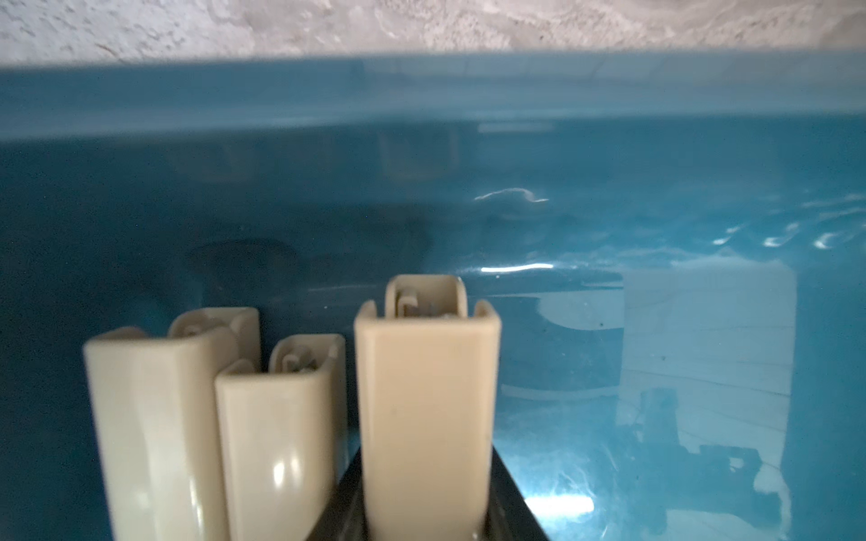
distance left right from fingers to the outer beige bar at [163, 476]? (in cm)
6.1 cm left.
